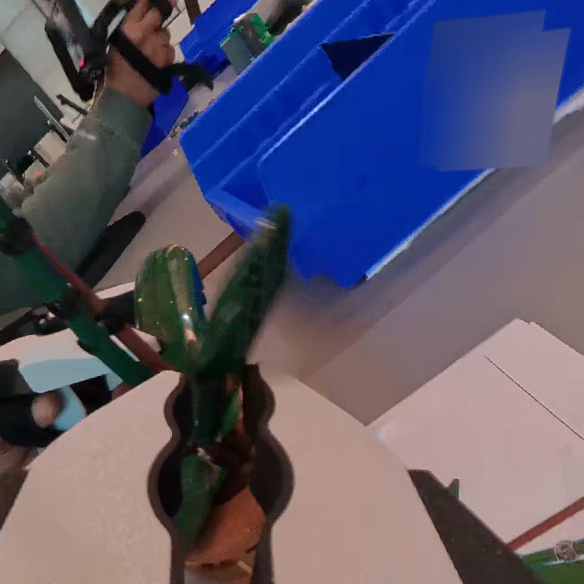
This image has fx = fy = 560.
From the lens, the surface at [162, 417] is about 102 mm away.
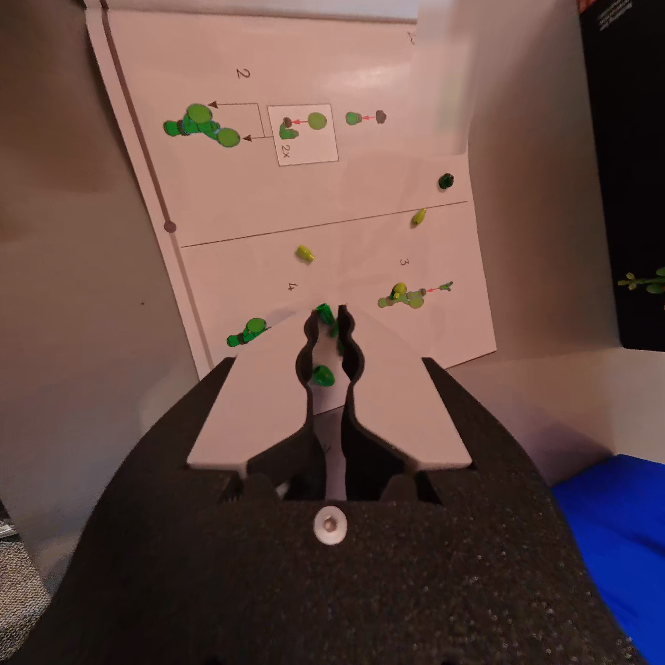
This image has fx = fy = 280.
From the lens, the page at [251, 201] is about 135 mm away.
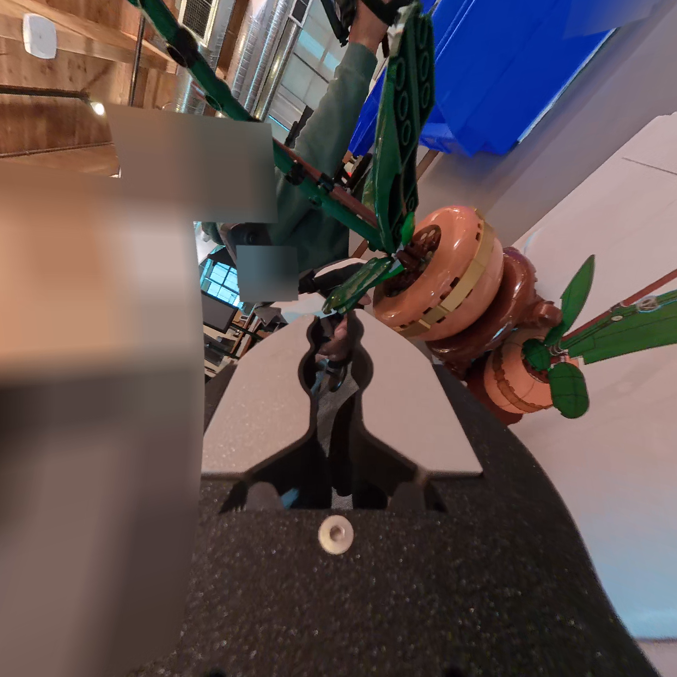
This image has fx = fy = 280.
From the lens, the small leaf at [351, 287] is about 176 mm away.
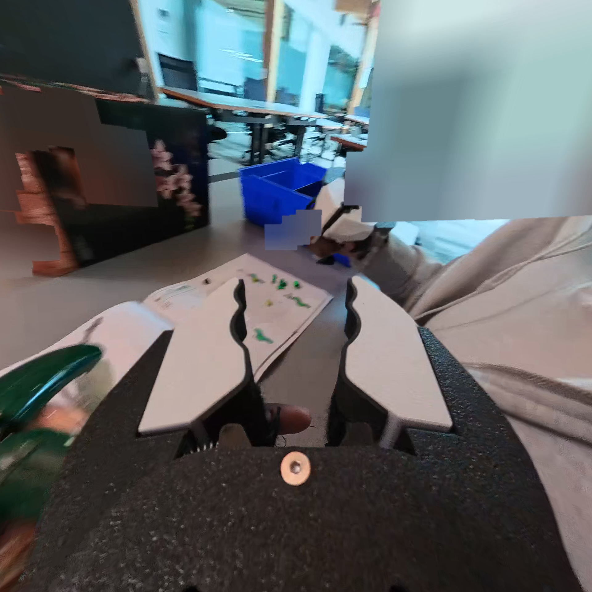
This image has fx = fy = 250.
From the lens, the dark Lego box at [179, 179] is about 394 mm away.
